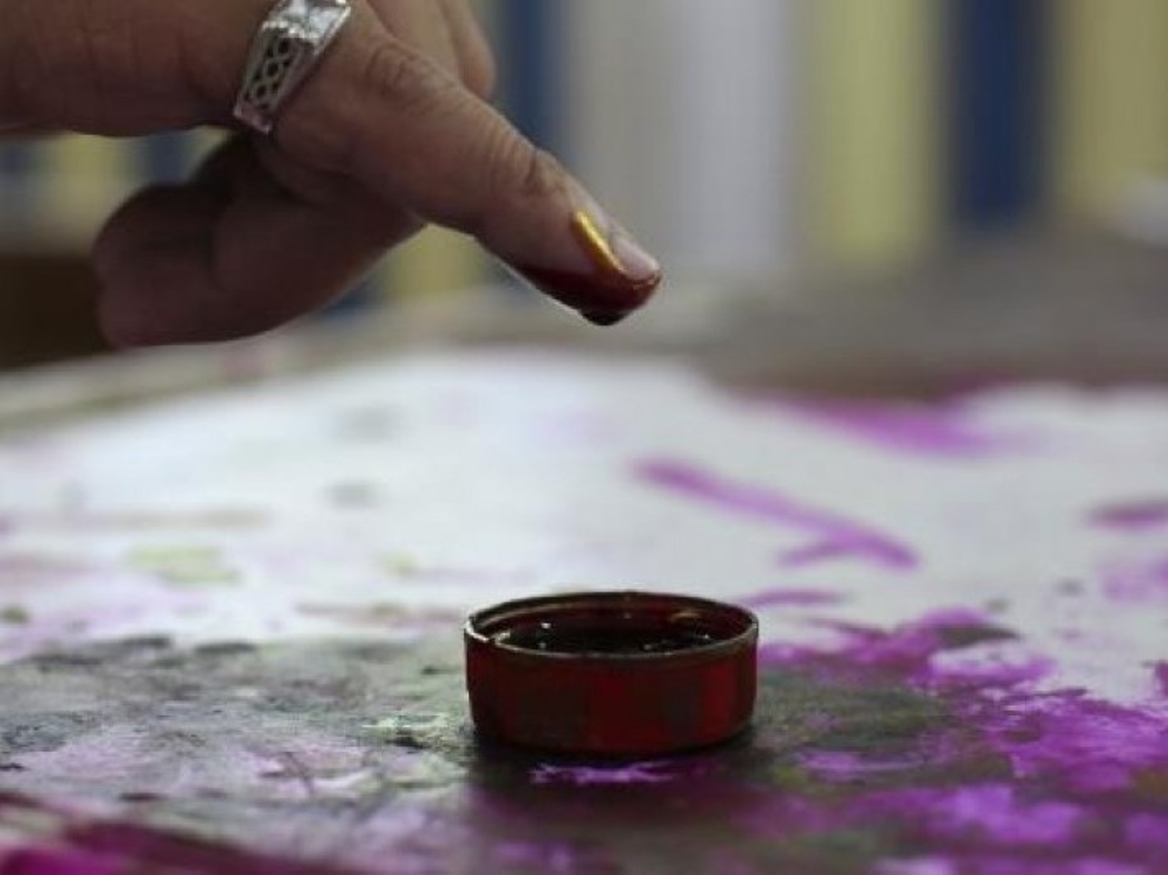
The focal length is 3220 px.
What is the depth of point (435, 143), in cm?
40.9
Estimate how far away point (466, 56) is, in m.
0.47
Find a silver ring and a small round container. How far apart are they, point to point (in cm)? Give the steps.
Silver ring: pixel (288, 50), depth ~ 41.1 cm
Small round container: pixel (612, 671), depth ~ 38.9 cm
Offset in the image plane ~ 8.8 cm
Depth offset = 41.1 - 38.9 = 2.2 cm
Straight-line distance = sqrt(offset in the image plane**2 + depth offset**2) = sqrt(8.8**2 + 2.2**2) = 9.1 cm
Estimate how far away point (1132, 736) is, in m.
0.41
